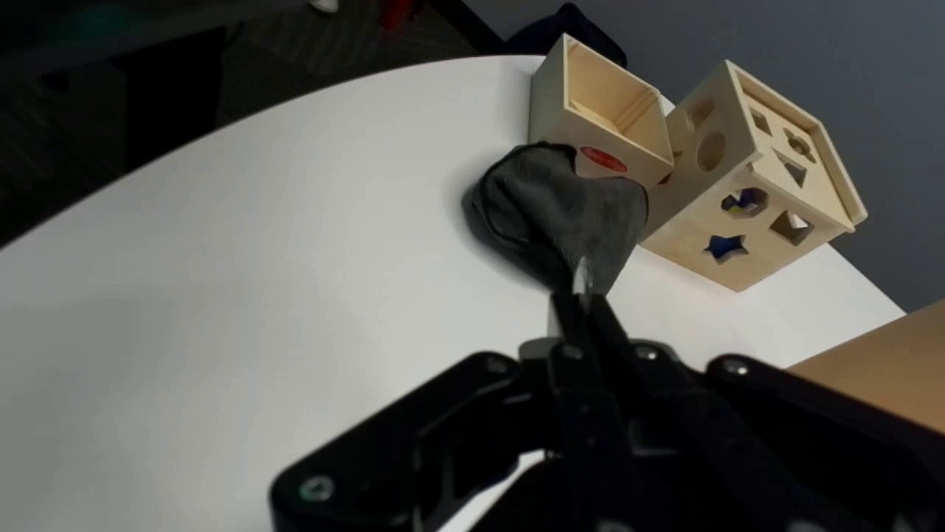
A puck slides from the wooden box at pixel (756, 200) horizontally toward the left border of the image. Will it go over the image's central vertical line? -> yes
With the camera turning leftward, would whatever is at the centre of the current view leave the shot later or earlier than the wooden box at pixel (756, 200)? -> later
